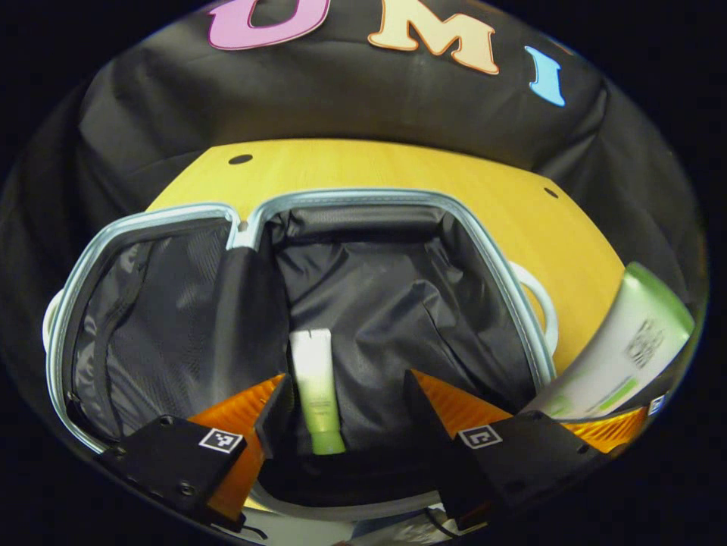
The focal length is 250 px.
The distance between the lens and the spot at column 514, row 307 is 0.180 m.
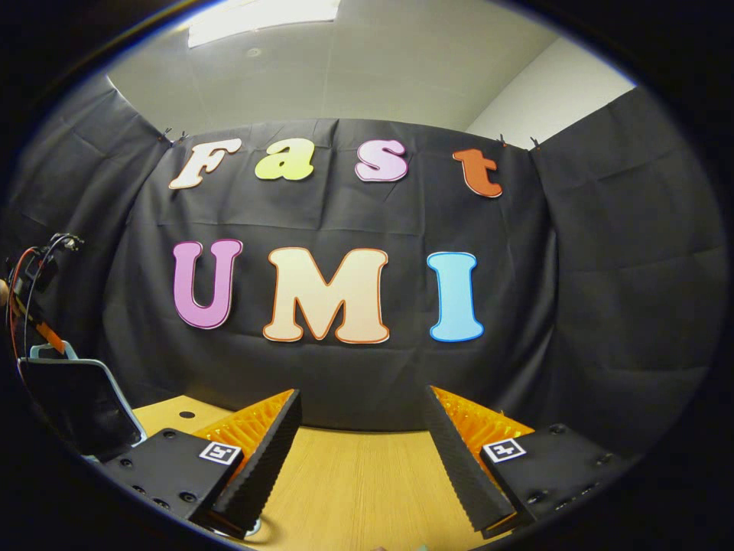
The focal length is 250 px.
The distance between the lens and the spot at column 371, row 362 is 0.662 m.
